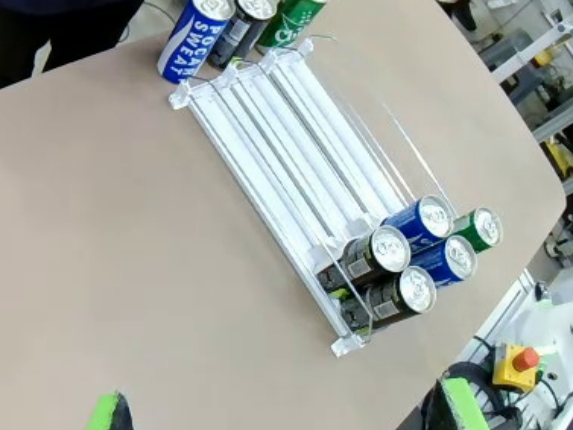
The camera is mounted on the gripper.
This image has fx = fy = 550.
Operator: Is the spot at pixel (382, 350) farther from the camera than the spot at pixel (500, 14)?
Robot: no
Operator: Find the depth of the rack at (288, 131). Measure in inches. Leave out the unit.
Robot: 28.6
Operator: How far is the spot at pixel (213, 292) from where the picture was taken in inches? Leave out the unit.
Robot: 23.5
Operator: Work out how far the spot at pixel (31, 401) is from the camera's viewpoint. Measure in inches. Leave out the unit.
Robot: 18.1
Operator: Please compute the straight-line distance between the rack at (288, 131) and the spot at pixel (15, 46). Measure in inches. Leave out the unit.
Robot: 24.3
